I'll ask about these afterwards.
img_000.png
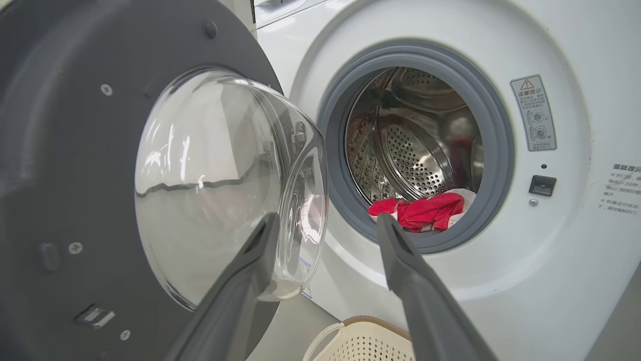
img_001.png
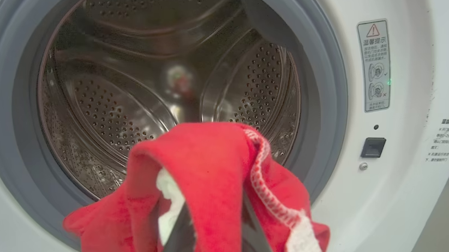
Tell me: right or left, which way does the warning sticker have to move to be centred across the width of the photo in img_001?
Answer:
Left
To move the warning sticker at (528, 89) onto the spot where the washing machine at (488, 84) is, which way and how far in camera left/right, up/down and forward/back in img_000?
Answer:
Left 2.7 cm, up 1.6 cm, forward 2.5 cm
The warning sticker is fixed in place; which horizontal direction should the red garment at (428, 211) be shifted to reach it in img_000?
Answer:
Right
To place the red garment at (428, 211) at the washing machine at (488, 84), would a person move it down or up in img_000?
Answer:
Up
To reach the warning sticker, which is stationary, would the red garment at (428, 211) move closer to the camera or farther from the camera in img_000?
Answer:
Closer
